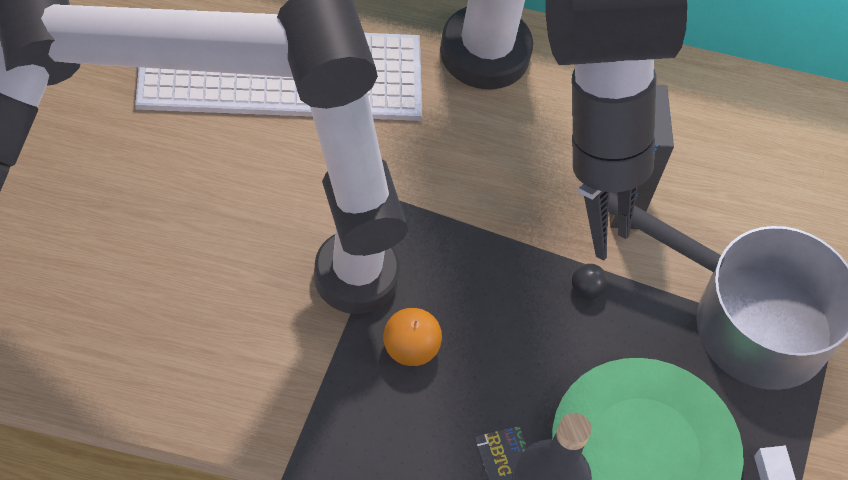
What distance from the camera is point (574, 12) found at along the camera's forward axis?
1252 millimetres

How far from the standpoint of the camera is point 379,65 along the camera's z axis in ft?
6.41

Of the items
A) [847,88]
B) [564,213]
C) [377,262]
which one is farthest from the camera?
[847,88]

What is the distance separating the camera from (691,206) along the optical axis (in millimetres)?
1910

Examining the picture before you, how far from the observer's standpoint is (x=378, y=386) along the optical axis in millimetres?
1738

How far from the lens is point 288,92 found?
1916 mm

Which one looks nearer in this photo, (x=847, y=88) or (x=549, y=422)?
(x=549, y=422)

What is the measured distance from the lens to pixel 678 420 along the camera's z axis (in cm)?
175.0

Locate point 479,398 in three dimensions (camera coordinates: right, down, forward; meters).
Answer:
(0.064, 0.182, 1.743)

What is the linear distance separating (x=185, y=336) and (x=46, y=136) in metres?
0.33

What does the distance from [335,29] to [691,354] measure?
67.0cm

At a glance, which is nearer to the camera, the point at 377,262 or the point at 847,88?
the point at 377,262

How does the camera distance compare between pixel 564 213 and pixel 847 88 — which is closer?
pixel 564 213

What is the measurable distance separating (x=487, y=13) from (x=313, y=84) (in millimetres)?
552

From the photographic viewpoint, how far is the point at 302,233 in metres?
1.83

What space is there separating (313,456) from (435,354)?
18.1 centimetres

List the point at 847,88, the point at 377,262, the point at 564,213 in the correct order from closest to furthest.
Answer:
the point at 377,262
the point at 564,213
the point at 847,88

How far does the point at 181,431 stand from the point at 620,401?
50.1 centimetres

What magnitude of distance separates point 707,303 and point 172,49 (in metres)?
0.71

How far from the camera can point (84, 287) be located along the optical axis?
1765 millimetres

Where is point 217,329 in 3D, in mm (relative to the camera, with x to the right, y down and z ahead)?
(-238, 103, 1754)

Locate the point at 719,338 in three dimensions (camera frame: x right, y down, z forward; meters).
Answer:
(0.342, 0.114, 1.762)

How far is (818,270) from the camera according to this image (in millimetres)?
1822
